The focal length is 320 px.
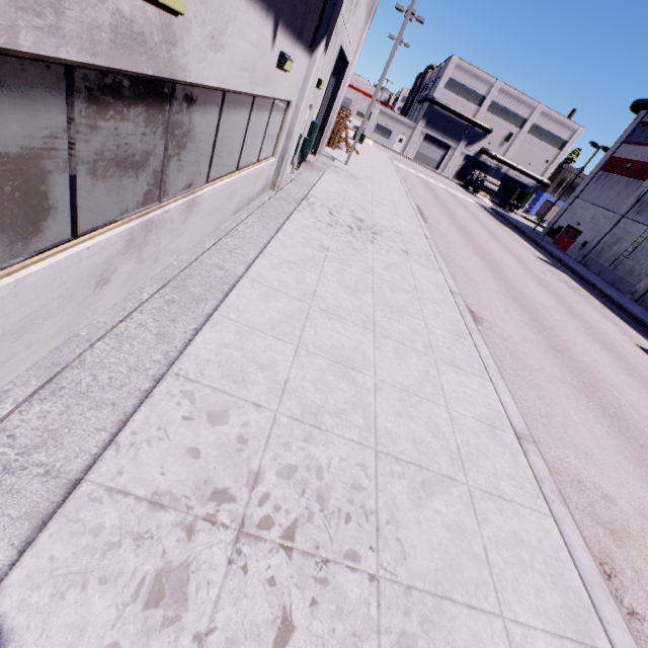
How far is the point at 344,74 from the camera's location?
16.5 m

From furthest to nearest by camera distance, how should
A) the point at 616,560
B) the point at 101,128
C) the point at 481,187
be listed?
the point at 481,187 > the point at 616,560 > the point at 101,128

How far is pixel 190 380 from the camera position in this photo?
11.6 ft

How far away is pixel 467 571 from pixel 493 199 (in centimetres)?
6885

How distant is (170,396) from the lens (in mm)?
3293

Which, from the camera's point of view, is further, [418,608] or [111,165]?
[111,165]

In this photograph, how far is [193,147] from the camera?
15.2 feet

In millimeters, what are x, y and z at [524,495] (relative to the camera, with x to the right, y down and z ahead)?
(2607, 2226, 4203)

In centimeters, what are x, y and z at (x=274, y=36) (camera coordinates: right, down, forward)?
(-84, -491, 554)

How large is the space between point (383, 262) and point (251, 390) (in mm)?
6281

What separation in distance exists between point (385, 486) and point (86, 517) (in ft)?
8.69

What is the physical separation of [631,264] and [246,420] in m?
35.5

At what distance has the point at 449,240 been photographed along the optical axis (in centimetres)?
1630

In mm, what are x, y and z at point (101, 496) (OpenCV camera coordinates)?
(-1668, 1296, 2432)

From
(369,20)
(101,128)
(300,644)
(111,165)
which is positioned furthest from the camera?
(369,20)

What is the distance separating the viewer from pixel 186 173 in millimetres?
4762

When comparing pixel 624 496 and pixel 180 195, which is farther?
pixel 624 496

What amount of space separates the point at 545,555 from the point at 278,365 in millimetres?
3731

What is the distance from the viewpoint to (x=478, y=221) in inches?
1080

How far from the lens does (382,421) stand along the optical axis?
13.8 ft

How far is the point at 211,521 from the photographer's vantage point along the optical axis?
2586 mm

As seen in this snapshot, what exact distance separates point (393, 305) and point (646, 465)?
6079 millimetres

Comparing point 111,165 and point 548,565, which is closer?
point 111,165
